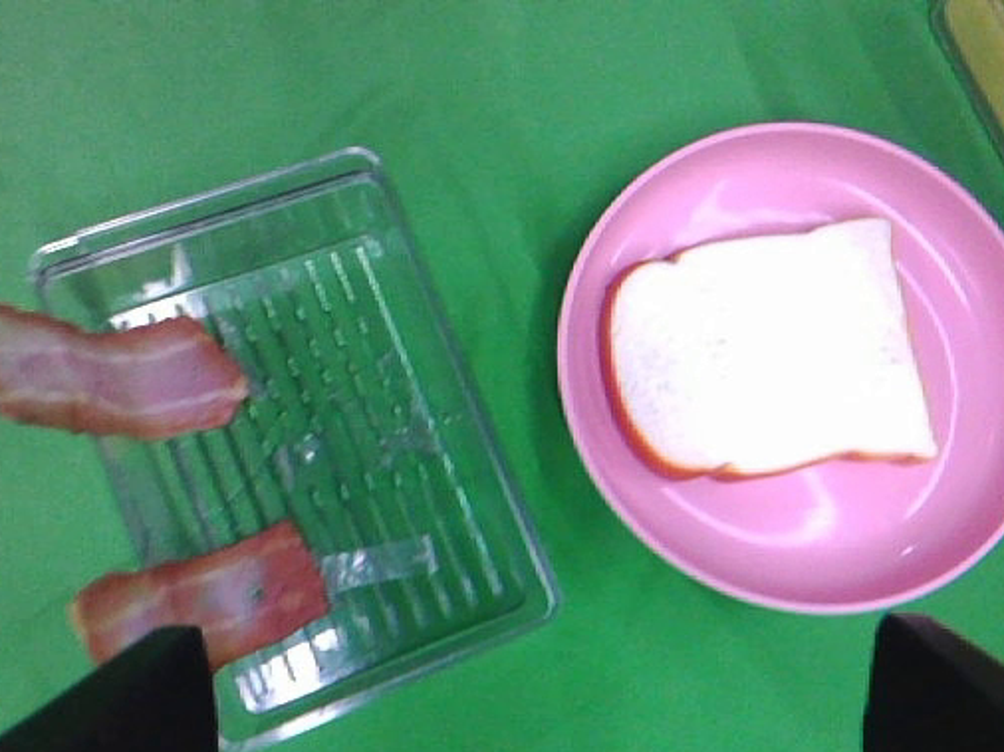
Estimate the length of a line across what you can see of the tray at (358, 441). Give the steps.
Physical size ≈ 20.4 cm
Edges: (191, 198), (394, 684)
Apparent size = √((394 - 191)² + (684 - 198)²) = 527 px
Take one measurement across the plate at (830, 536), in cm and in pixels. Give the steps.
Physical size ≈ 20.2 cm
Edges: (806, 124), (806, 612)
Apparent size = 612 - 124 = 488 px
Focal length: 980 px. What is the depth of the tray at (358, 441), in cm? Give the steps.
Distance = focal length · physical size / apparent size = 980 · 20.4 / 527 = 37.9 cm
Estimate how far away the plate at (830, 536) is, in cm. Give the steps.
Distance = focal length · physical size / apparent size = 980 · 20.2 / 488 = 40.6 cm
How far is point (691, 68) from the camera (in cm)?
44.7
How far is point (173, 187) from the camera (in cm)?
40.9
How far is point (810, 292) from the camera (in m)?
0.408
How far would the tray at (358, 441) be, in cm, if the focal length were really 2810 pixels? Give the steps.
Distance = focal length · physical size / apparent size = 2810 · 20.4 / 527 = 108.8 cm
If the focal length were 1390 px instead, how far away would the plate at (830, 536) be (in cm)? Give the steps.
Distance = focal length · physical size / apparent size = 1390 · 20.2 / 488 = 57.5 cm
